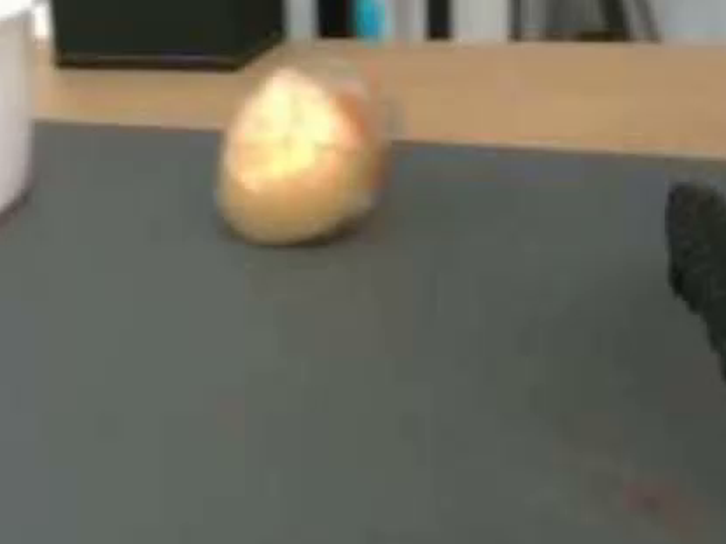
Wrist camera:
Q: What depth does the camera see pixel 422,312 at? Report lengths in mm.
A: approximately 380 millimetres
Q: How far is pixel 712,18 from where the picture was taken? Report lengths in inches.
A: approximately 111.9 inches
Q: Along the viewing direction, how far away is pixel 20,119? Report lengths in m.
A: approximately 0.478 metres
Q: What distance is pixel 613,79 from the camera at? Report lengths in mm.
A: approximately 657 millimetres
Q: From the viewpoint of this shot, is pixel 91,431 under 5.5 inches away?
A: no
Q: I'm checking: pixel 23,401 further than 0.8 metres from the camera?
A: no
